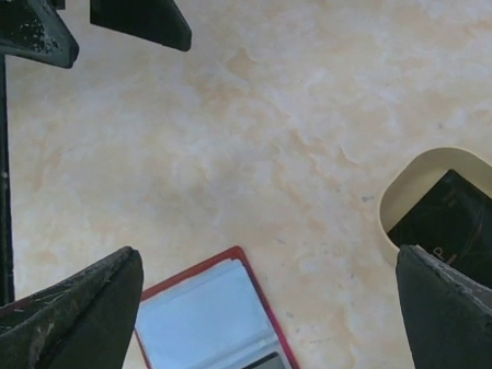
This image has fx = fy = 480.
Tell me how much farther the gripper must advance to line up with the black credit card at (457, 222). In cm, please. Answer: 14.0 centimeters
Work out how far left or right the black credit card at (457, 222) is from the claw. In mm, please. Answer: Right: 142 millimeters
